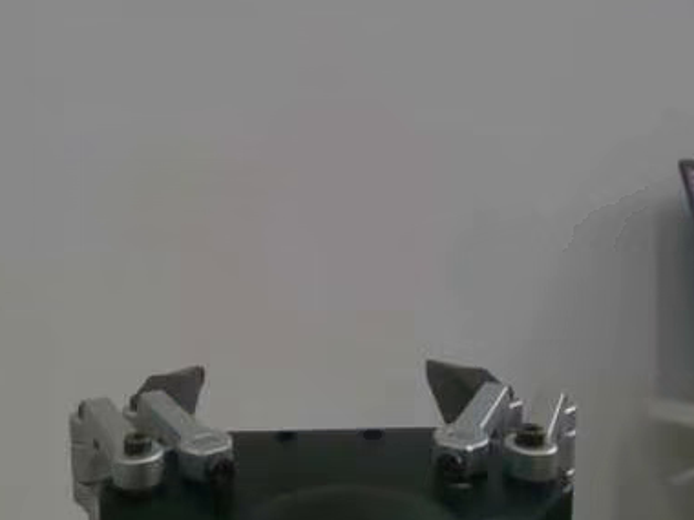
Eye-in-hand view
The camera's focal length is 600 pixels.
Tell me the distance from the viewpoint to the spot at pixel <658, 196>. 726 mm
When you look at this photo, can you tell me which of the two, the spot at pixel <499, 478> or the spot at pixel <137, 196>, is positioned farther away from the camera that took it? the spot at pixel <137, 196>
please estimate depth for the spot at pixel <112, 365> 564 mm
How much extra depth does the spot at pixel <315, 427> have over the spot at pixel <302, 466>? 449 mm
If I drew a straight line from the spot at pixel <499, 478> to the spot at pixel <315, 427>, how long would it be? 469 mm
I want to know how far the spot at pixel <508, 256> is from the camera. 674 mm
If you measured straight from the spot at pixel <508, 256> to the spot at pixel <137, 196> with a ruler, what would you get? 399 mm
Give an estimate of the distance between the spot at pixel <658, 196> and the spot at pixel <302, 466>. 695 mm
